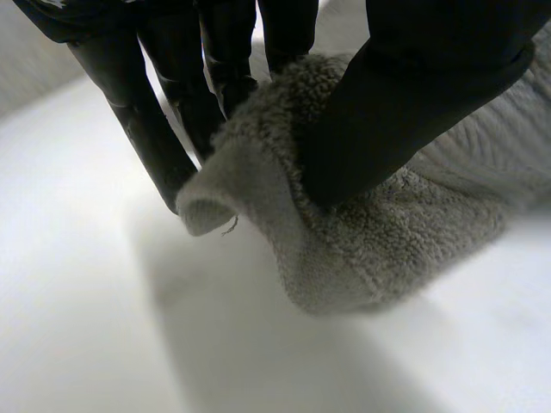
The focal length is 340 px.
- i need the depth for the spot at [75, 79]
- The depth is 57.6 cm.
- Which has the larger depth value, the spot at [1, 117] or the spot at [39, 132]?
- The spot at [1, 117], by depth.
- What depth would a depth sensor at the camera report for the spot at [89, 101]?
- Maybe 48.5 cm.
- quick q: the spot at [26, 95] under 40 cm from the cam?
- no
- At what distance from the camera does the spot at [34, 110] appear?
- Roughly 52.3 cm.
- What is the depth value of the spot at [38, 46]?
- Looks like 53.1 cm.
